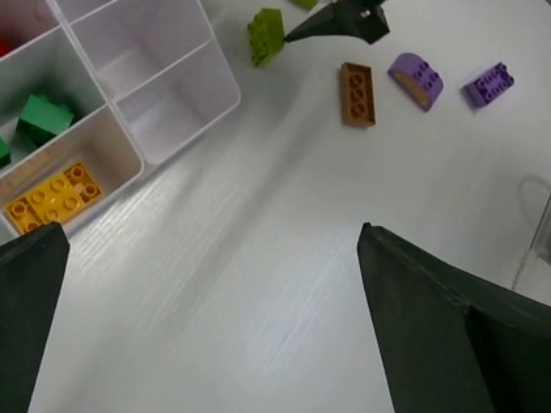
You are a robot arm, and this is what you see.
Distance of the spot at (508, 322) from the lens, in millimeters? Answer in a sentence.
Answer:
The spot at (508, 322) has a depth from the camera of 80 mm.
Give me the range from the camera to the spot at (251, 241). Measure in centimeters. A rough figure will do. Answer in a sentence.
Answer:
From the viewpoint of this photo, the spot at (251, 241) is 45 cm away.
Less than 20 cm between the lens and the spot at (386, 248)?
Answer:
yes
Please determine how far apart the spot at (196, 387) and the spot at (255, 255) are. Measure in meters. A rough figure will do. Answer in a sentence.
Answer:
A straight line from the spot at (196, 387) to the spot at (255, 255) would be 0.12 m long.
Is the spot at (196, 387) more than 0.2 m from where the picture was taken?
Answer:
yes
